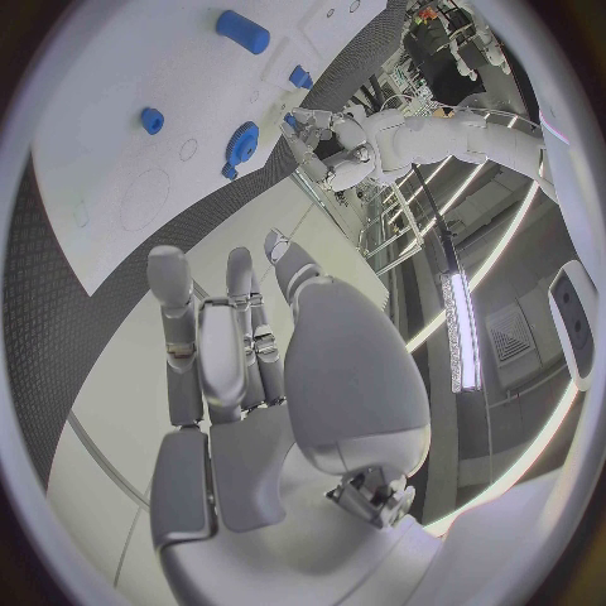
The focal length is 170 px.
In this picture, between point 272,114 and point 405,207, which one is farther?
point 405,207

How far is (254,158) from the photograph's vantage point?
0.294 meters

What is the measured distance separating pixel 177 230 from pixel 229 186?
5.06 inches

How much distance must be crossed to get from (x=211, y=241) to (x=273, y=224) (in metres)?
0.383

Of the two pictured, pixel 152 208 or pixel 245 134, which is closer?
pixel 152 208

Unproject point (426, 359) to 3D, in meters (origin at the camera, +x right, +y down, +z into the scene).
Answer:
(1.676, 0.593, 1.801)

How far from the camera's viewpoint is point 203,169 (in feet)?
0.607

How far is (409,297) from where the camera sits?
2.295 m

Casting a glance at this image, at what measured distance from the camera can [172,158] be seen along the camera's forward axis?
0.122m

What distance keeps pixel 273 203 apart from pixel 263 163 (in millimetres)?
719

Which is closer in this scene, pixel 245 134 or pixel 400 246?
pixel 245 134

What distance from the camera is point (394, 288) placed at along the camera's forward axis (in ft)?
7.629

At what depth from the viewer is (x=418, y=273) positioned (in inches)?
90.31

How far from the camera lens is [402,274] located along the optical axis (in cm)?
256.3

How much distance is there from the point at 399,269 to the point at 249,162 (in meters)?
2.966

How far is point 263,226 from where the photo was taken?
0.989 meters

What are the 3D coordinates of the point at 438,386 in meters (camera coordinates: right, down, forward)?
(1.672, 0.802, 1.509)
